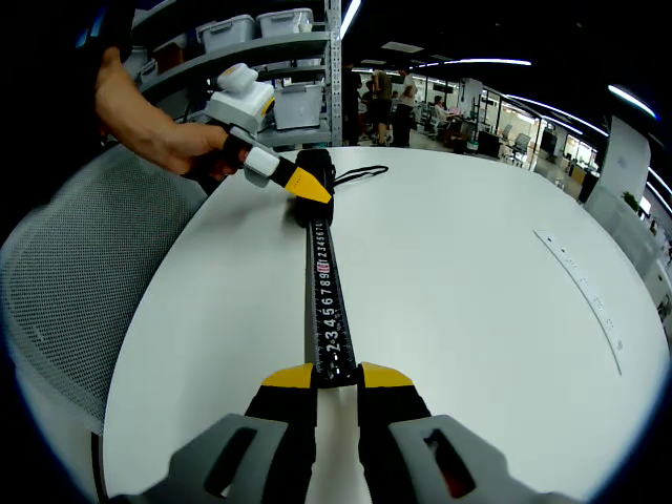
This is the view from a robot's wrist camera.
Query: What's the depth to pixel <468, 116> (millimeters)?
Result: 3736 millimeters
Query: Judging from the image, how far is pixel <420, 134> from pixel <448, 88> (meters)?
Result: 1.903 meters
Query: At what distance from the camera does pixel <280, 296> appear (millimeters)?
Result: 189 millimeters
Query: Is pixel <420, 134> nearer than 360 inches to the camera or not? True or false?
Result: True
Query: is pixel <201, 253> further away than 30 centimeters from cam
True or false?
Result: False
